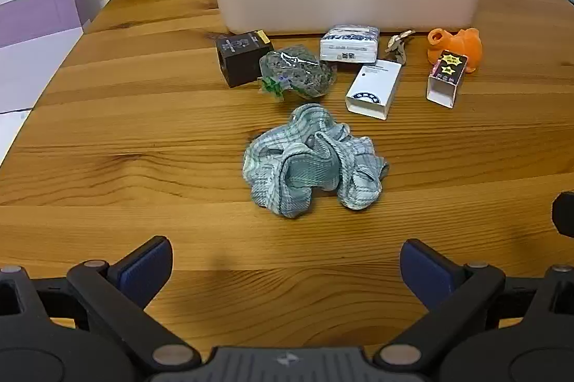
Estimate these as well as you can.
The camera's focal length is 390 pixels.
**Question:** If the wrist camera were rolled a full turn about its viewing axis before the shot, which side of the tissue pack would the orange toy appear on, right or left?
**Answer:** right

**Question:** Is a leftward move in the image the correct choice for getting from the tissue pack to the orange toy?
**Answer:** no

**Question:** If the hair clip were moved halfway toward the grey-green pouch, would it then be left of the grey-green pouch in the camera's view?
**Answer:** no

**Question:** After flipping this image so left swaps with right, is the hair clip on the right or left?
**Answer:** left

